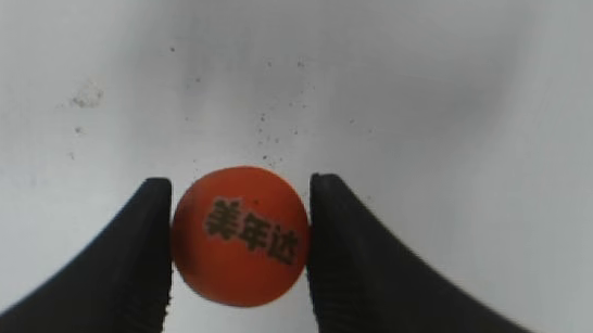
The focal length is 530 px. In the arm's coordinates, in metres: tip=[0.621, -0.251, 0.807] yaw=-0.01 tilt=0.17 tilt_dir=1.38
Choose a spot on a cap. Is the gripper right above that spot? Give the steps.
Cap: at (240, 235)
Going straight down, the gripper lands at: (243, 220)
Error right in the image ≈ -0.001 m
Error up in the image ≈ 0.006 m, after correcting for the viewing angle (in raw pixels, the point is below the landing spot)
Image right, in the arm's axes = (cos(yaw), sin(yaw)) = (cos(-0.01), sin(-0.01)) = (1.000, -0.010)
Image up, in the arm's axes = (-sin(yaw), cos(yaw)) = (0.010, 1.000)
Move = error right × image right + error up × image up = -0.001 × (1.000, -0.010) + 0.006 × (0.010, 1.000) = (-0.001, 0.006) m
New position = tip + move = (0.621, -0.251) + (-0.001, 0.006) = (0.620, -0.245) m
Length of the move = √((-0.001)² + 0.006²) = 0.006 m
Lined up (within 0.02 m)? 0.006 < 0.02, so yes
